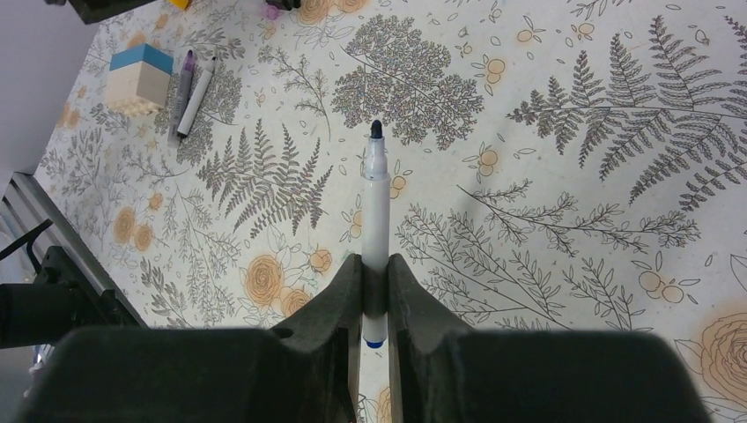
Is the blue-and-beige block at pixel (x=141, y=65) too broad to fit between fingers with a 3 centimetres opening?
yes
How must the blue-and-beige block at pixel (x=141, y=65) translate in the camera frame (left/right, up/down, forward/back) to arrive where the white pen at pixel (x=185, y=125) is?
right: 5.2 centimetres, down: 6.4 centimetres and back: 1.2 centimetres
